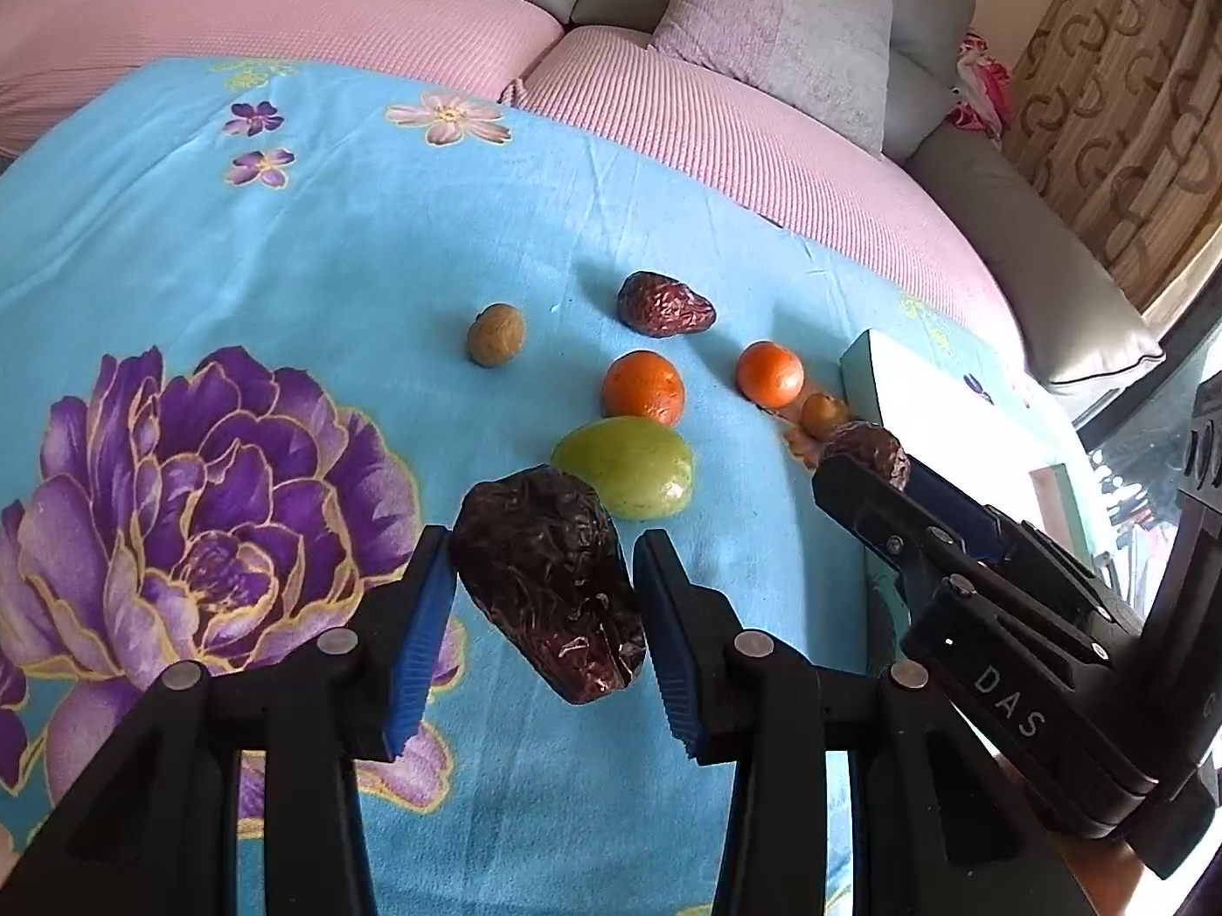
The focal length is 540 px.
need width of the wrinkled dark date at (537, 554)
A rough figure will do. 3 cm
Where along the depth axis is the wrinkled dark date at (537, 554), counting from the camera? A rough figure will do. 10 cm
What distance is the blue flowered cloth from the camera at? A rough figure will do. 17 cm
